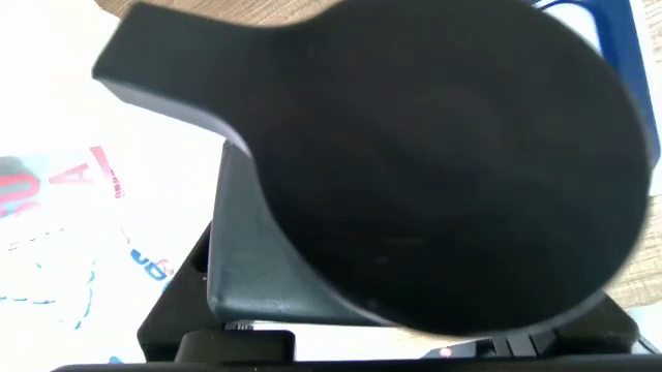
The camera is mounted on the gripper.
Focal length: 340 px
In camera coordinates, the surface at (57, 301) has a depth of 22.2cm.
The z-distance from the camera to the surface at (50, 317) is 21.8cm.
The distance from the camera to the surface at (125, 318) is 24.0cm.
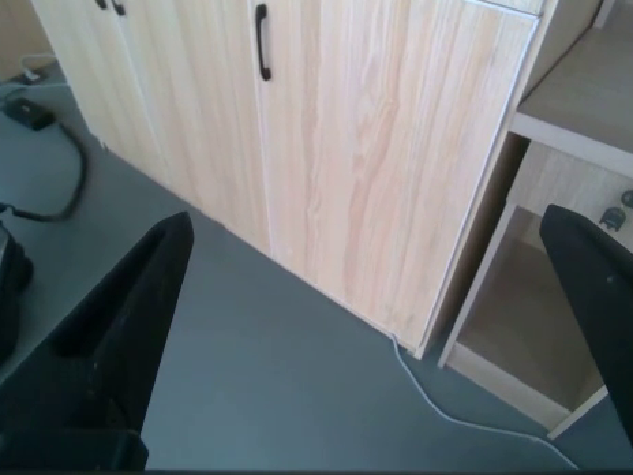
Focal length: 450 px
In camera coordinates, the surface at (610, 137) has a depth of 53.7cm.
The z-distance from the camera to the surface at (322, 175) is 85.5cm.
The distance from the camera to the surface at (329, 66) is 69.5cm.
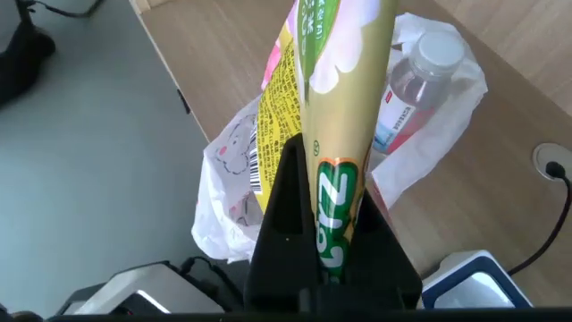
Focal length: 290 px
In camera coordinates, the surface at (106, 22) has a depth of 139.8cm.
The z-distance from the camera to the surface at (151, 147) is 115.3cm.
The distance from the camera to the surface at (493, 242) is 34.1cm.
